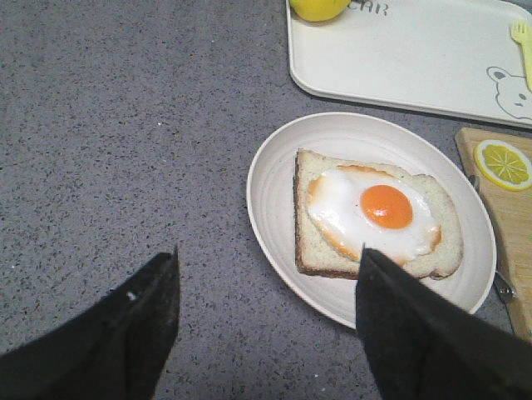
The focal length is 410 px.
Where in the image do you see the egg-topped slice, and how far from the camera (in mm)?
(378, 213), 311 mm

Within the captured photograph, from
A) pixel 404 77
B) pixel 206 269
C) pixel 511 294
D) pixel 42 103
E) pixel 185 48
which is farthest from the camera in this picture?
pixel 404 77

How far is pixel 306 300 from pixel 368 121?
0.188m

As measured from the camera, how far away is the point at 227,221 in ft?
1.018

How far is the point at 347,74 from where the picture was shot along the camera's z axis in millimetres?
452

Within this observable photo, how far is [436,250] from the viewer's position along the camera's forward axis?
31.4 cm

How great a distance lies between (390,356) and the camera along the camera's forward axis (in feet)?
0.300

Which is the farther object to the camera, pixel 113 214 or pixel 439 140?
pixel 439 140

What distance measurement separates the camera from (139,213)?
299 mm

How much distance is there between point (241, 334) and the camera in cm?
26.4

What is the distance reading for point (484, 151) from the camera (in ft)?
1.304

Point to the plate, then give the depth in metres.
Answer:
[274, 159], 0.341 metres

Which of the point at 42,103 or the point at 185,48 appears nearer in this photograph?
the point at 42,103

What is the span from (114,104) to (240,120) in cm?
11.0

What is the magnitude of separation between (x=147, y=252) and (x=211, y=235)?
4.6 cm

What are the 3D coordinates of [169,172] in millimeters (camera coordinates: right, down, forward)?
(-78, -7, 325)

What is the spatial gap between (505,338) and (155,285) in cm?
7.0

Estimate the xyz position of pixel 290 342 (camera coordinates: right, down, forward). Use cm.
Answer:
(1.5, 10.5, 26.7)

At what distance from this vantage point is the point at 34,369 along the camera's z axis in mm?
63
